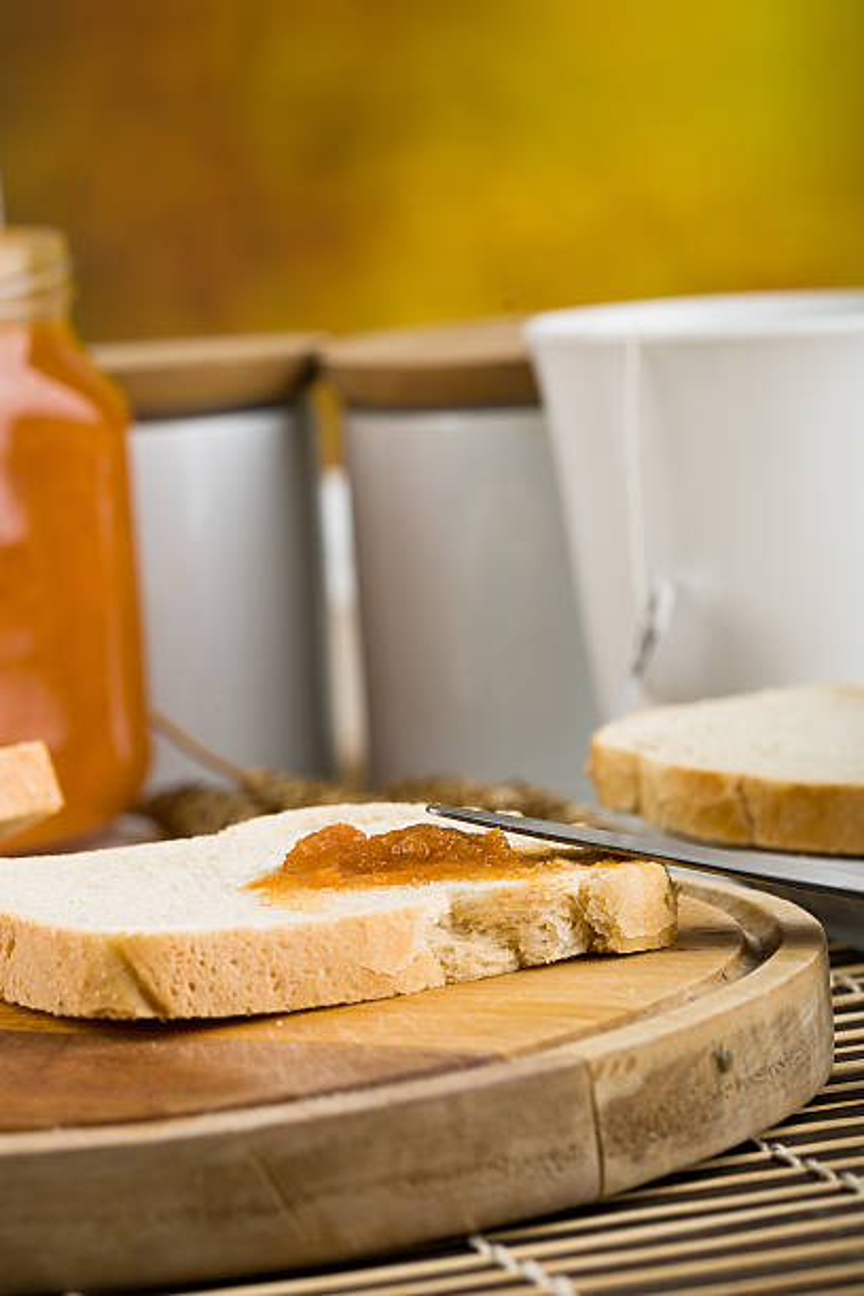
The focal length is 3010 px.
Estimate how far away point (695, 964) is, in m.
0.53
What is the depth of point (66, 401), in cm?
72.2
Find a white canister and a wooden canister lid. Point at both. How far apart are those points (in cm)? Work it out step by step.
White canister: at (462, 560), depth ≈ 81.7 cm
Wooden canister lid: at (208, 371), depth ≈ 82.8 cm
Gap across the image ≈ 8.7 cm
Depth gap = 82.8 - 81.7 = 1.1 cm
Distance = √(gap across the image² + depth gap²) = √(8.7² + 1.1²) = 8.8 cm
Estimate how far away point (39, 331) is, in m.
0.73
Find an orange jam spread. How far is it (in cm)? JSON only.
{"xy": [397, 858], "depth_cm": 54.6}
